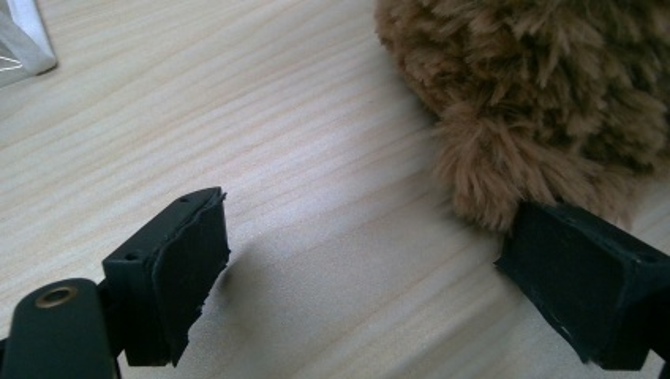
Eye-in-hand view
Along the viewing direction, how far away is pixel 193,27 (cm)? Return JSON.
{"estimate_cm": 16.0}
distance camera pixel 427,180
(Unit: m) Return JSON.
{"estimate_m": 0.115}
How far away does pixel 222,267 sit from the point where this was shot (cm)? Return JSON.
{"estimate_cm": 9.0}
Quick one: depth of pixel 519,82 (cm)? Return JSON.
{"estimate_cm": 7.8}
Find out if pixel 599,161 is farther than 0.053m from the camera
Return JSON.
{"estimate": true}
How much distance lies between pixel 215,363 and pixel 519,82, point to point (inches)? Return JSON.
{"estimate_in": 4.1}
